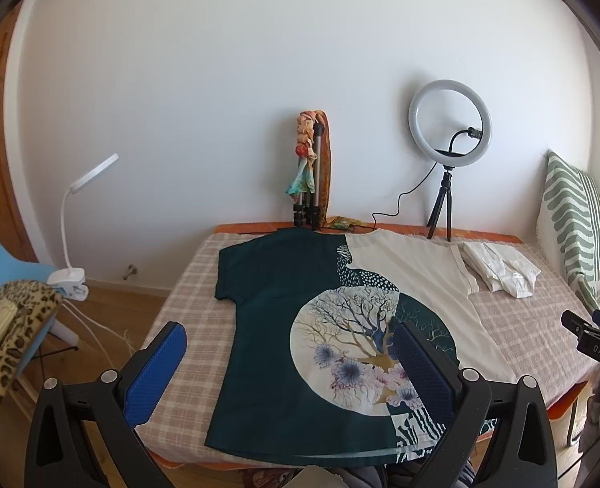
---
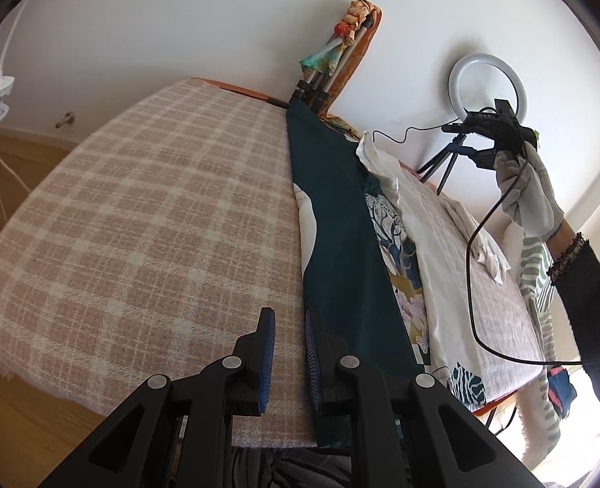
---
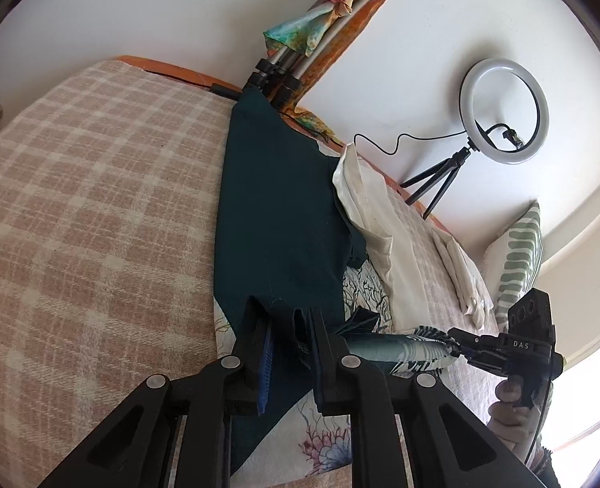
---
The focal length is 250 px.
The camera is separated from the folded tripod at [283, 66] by 12.0 inches.
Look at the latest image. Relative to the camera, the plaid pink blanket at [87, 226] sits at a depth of 4.4 inches.
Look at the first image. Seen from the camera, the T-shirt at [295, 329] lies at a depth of 15.0 inches.
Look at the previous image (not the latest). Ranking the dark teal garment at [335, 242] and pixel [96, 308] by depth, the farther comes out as the dark teal garment at [335, 242].
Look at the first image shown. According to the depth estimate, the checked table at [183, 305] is 17.0 inches from the camera.
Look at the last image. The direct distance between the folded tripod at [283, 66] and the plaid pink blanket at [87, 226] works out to 13.5 inches.
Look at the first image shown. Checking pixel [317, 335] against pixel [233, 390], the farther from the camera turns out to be pixel [317, 335].
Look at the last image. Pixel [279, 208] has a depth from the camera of 8.6 inches.
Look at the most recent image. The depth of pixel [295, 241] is 8.1 inches.
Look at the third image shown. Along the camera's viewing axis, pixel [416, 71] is 13.6 inches out.
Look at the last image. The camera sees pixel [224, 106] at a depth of 11.3 inches.
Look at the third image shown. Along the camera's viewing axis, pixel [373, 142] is 19.1 inches out.
